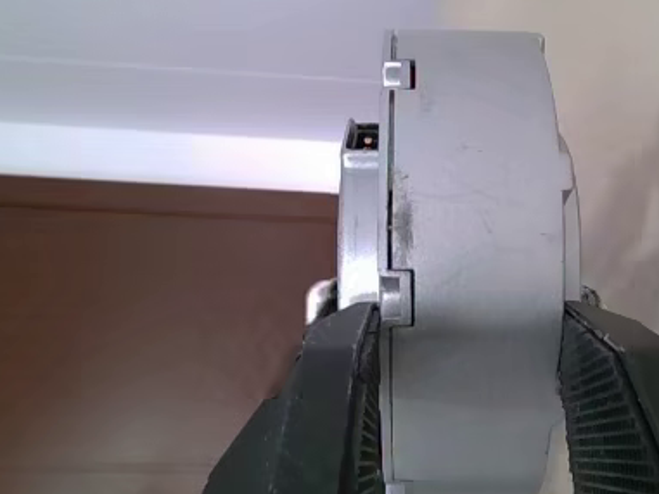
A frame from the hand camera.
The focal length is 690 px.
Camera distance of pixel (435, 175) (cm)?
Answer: 9.7
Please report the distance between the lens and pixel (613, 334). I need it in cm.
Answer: 7.7
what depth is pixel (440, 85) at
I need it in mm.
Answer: 104
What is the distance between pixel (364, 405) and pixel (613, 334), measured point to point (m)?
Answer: 0.031
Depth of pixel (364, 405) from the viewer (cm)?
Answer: 7.2
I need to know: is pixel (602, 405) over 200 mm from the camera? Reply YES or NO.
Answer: NO
